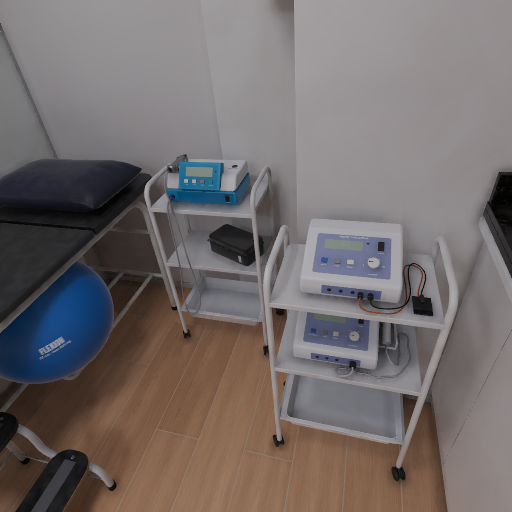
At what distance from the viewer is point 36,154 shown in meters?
1.814

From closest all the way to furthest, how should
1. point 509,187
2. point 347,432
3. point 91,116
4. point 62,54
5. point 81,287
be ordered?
1. point 509,187
2. point 347,432
3. point 81,287
4. point 62,54
5. point 91,116

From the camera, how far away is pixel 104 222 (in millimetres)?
1429

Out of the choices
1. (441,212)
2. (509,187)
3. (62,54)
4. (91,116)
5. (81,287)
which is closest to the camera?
(509,187)

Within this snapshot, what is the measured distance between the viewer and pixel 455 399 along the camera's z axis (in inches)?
46.16

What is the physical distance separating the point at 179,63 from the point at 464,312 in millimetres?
1437

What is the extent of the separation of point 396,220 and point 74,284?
1.148 metres

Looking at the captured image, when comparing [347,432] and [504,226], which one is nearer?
[504,226]

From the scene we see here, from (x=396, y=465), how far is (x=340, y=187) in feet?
3.374

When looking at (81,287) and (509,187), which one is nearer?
(509,187)

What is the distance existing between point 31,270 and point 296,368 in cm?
93.0

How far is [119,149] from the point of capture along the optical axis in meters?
1.808

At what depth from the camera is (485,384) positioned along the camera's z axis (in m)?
0.945

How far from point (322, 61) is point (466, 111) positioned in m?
0.373

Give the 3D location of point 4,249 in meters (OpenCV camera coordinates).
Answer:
(-0.924, -0.024, 1.310)

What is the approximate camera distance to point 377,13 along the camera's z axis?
0.802 m

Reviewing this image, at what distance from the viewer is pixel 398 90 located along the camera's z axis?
2.893ft

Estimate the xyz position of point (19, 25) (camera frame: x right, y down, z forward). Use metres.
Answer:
(-1.035, -1.009, 1.560)

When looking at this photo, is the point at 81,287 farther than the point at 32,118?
No

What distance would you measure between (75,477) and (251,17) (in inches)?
67.89

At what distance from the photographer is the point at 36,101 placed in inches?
69.55

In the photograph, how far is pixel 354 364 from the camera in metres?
1.072

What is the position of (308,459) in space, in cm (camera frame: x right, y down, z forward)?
(20.6, 80.0, 140.2)
